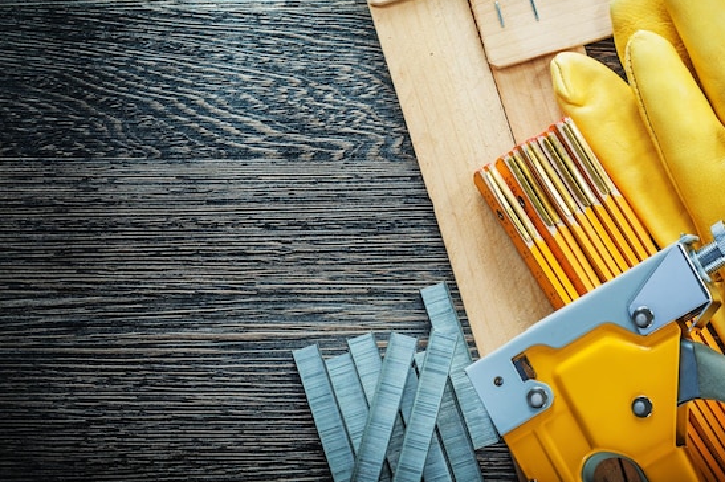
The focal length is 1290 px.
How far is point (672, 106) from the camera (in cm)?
68.4
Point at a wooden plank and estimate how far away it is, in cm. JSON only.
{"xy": [456, 152], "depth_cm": 72.1}
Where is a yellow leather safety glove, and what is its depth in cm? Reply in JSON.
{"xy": [647, 182], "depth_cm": 70.6}
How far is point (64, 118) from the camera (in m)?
0.72
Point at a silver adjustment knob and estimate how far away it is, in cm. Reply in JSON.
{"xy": [721, 252], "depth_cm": 58.7}
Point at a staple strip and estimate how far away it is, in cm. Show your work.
Pixel: (459, 364)
Edge pixels: (432, 285), (485, 446)
Span in the image = sqrt((485 - 432)^2 + (446 - 285)^2) = 169 px
Real span: about 9.2 cm
Depth = focal length * real span / span in the image = 1290 * 9.2 / 169 = 70.2 cm
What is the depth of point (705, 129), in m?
0.69
